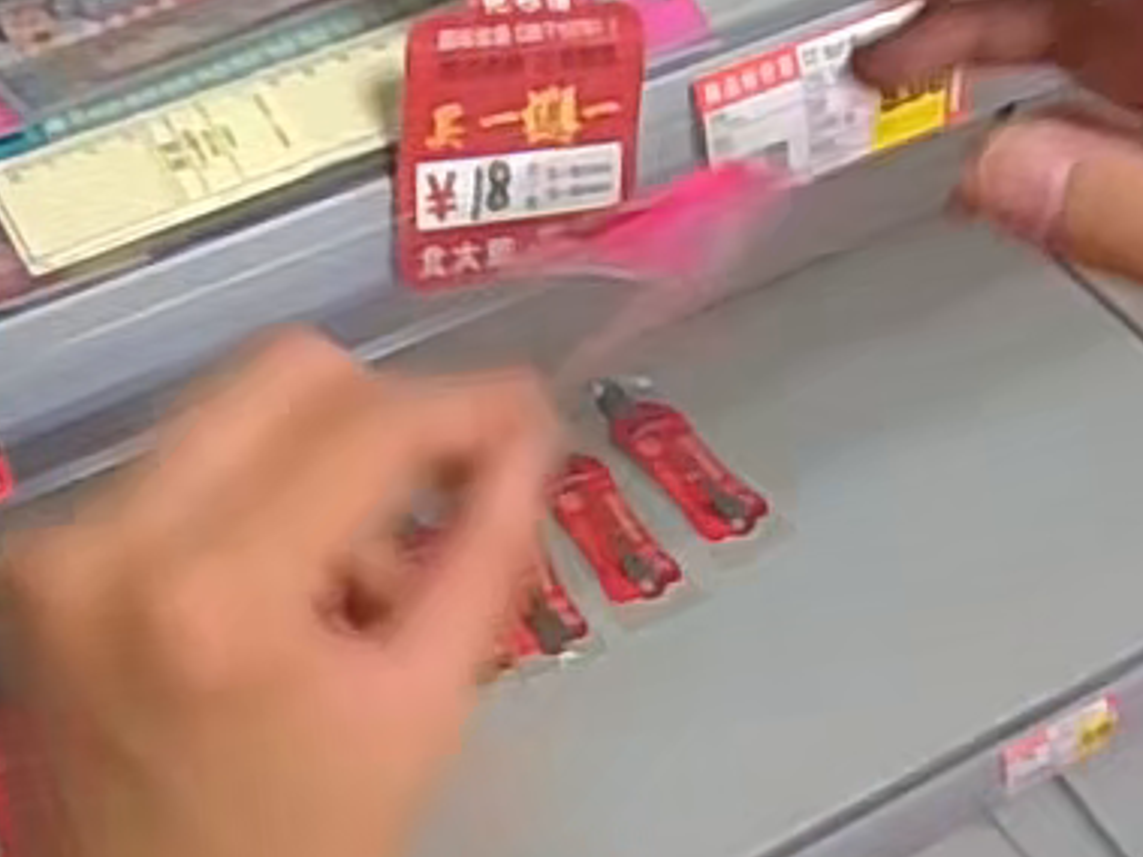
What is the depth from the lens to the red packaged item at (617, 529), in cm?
108.5
